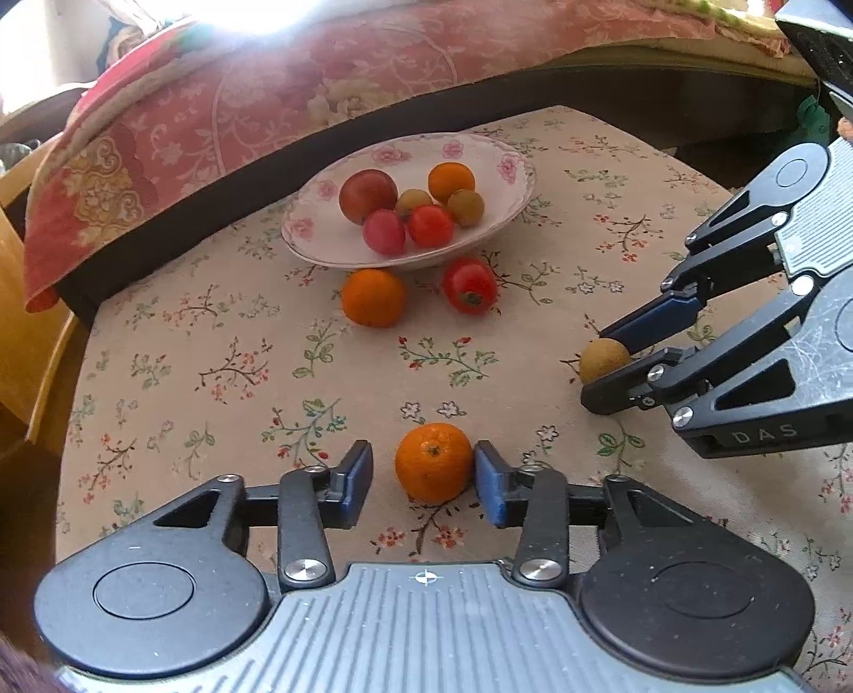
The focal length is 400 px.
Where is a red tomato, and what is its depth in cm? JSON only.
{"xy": [469, 284], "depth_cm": 20.5}
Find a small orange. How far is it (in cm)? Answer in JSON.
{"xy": [433, 462], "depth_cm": 14.2}
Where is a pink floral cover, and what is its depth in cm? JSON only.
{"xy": [266, 107], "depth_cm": 29.7}
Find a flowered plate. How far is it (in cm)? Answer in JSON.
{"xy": [495, 159], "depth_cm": 28.1}
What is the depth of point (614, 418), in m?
0.168
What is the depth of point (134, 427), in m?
0.213
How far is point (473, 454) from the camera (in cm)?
15.0
